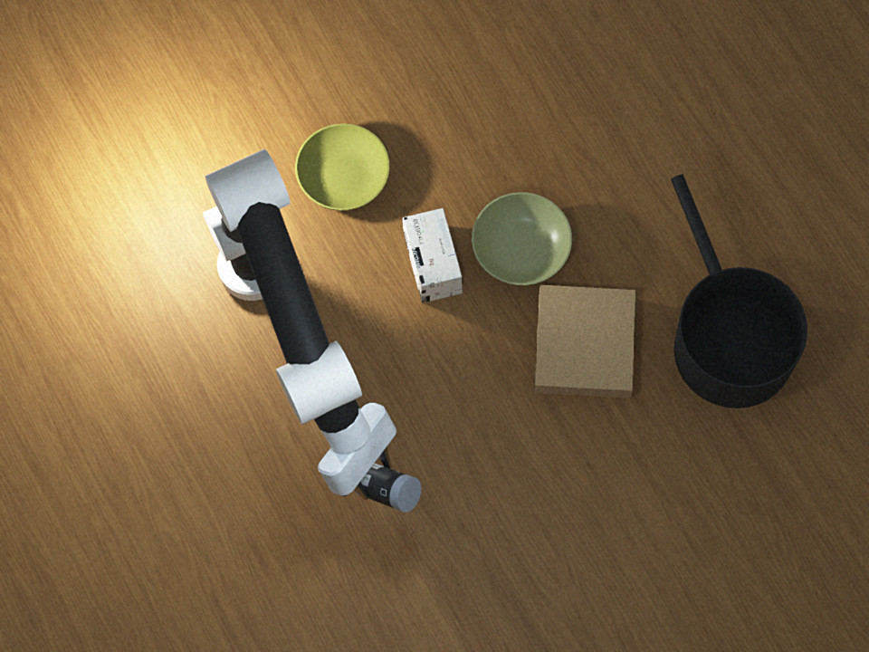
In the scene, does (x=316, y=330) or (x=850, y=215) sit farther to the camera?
(x=850, y=215)

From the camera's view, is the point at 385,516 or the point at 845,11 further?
the point at 845,11

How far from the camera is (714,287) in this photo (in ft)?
10.744

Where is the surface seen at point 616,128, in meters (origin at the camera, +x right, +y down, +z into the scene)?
(0.307, -0.332, 3.432)

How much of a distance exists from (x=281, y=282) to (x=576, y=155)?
81.2 cm

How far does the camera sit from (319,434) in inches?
128.16

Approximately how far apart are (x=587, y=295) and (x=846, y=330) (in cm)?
42.6

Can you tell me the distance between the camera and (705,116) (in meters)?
3.438

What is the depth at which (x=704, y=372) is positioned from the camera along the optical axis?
3.162 m

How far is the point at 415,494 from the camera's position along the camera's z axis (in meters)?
2.921

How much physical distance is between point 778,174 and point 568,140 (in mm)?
354

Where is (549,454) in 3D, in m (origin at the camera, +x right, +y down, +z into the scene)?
(0.183, 0.203, 3.240)

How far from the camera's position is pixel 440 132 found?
343.3 cm

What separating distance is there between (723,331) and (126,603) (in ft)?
3.425

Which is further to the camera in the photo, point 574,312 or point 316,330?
point 574,312

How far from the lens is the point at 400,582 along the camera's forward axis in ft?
10.407

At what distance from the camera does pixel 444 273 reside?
3.266 meters
